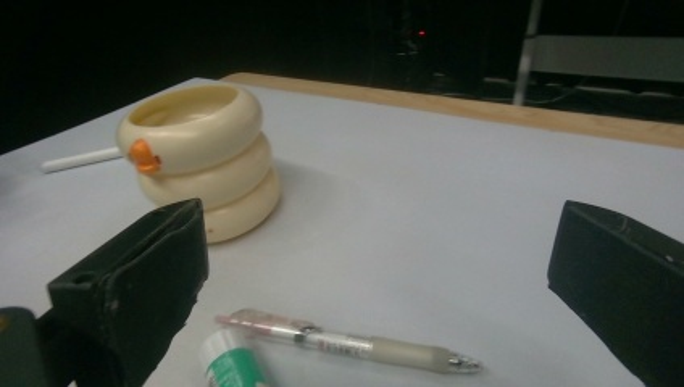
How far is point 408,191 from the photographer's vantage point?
0.302m

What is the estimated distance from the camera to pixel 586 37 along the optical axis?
4.547 feet

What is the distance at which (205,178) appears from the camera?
0.775ft

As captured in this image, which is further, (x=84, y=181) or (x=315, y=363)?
(x=84, y=181)

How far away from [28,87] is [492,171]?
2.237ft

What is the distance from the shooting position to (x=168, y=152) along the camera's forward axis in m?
0.219

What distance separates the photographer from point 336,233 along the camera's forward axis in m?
0.269

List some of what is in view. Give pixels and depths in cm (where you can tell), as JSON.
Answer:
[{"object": "clear pen", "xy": [355, 342]}, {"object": "cup", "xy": [199, 157], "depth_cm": 22.6}]

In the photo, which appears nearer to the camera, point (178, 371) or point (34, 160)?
point (178, 371)

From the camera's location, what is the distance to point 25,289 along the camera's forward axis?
257 millimetres

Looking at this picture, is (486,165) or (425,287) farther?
(486,165)

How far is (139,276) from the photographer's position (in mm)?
63

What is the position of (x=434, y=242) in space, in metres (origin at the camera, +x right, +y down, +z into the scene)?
(0.066, 0.035, 0.249)

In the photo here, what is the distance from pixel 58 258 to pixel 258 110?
0.204m

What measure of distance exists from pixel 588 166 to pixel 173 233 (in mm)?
338

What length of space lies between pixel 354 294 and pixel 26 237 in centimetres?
30.2

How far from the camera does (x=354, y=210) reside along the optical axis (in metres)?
0.288

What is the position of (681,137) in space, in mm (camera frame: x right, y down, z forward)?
(342, -56, 351)
